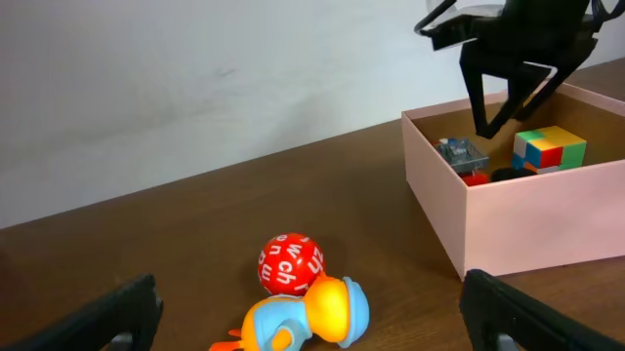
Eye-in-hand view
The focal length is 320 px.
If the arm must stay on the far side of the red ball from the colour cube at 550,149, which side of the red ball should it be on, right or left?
left
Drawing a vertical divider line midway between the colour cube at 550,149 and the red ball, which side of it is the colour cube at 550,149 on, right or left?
right
